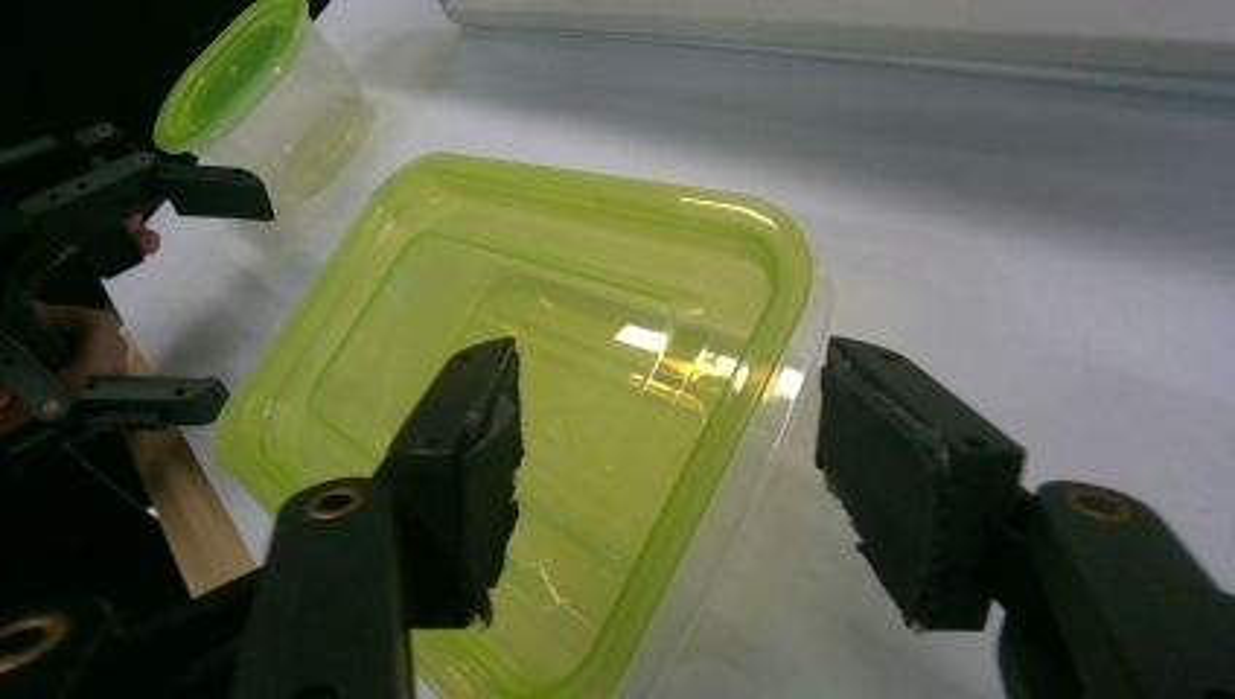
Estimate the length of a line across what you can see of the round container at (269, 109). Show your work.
True size ~ 9.6 cm
Opposite edges: (207, 48), (333, 174)
Apparent size = sqrt((333 - 207)**2 + (174 - 48)**2) = 178 px
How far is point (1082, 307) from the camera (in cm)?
13.7
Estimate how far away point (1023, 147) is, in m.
0.159
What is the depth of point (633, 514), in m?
0.167
